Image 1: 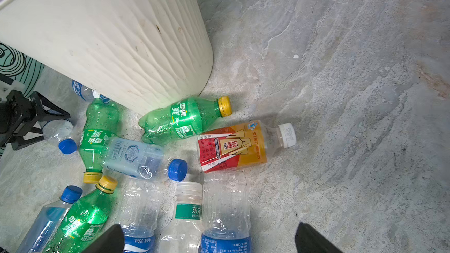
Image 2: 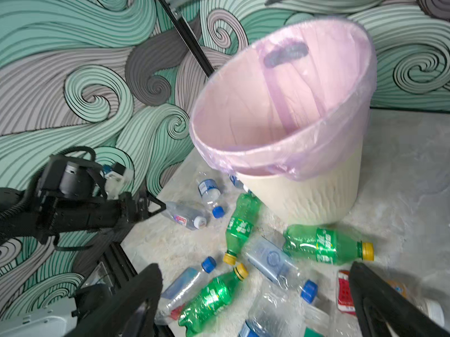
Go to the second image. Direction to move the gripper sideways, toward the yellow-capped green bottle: right.
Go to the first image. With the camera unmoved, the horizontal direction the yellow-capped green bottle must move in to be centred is right.
